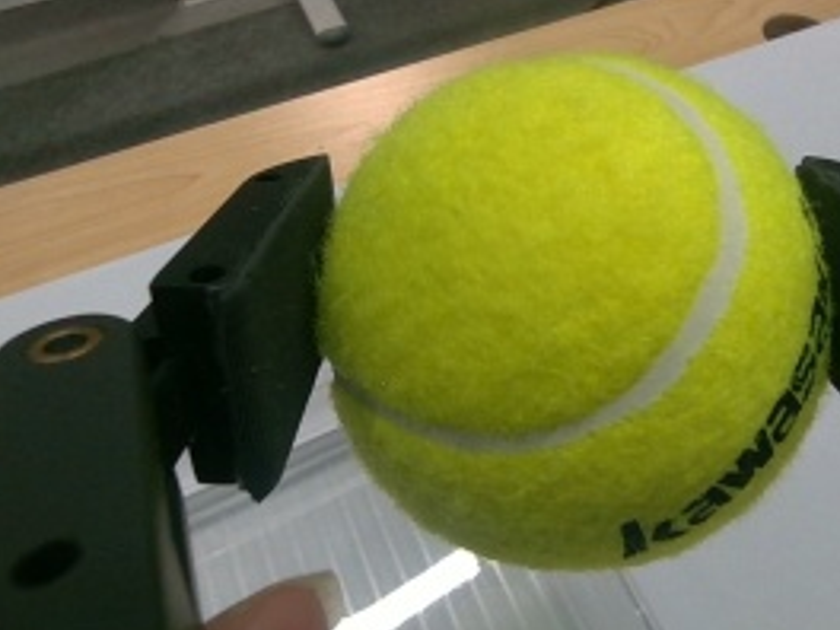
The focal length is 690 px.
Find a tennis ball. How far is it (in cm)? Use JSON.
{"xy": [577, 316], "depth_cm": 7.6}
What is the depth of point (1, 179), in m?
1.25
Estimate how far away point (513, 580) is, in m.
0.24
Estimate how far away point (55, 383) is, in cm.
6.8
